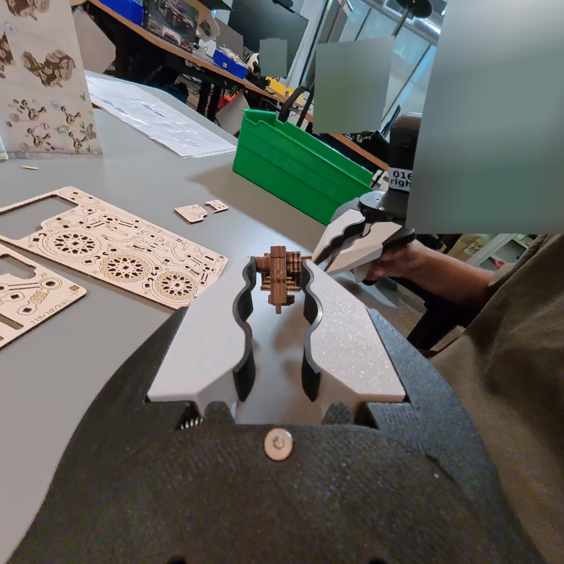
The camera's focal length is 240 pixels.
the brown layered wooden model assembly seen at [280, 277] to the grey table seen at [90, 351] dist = 12.4 cm
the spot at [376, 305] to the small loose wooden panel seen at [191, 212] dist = 28.2 cm
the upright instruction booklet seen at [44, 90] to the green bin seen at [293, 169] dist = 32.1 cm
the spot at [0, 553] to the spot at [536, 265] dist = 42.1 cm
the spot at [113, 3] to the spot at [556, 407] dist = 276.0 cm
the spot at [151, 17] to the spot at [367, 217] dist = 242.7 cm
